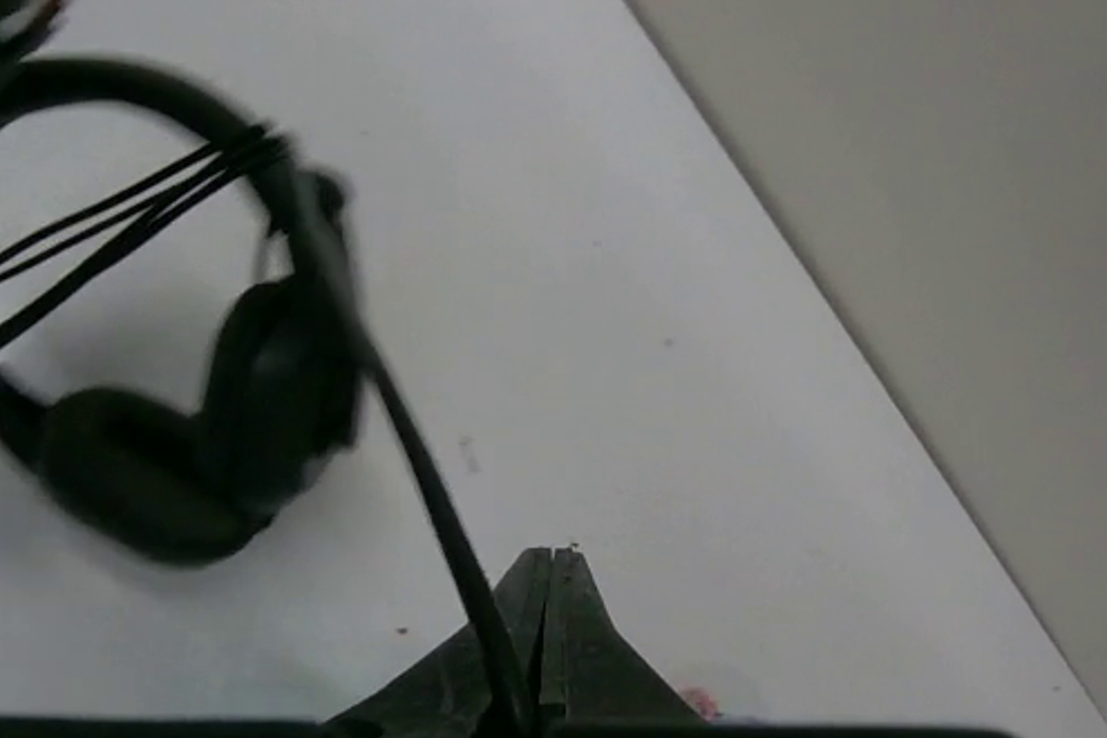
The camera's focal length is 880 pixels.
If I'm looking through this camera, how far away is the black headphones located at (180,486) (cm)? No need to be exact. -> I'd estimate 34 cm.
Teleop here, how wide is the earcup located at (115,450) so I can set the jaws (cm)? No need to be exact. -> I'd say 5 cm.
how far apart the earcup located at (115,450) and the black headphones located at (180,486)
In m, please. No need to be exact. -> About 0.03 m.
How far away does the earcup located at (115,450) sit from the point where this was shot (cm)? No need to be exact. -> Somewhere near 33 cm.
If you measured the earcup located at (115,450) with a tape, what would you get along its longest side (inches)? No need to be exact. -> Roughly 3 in.
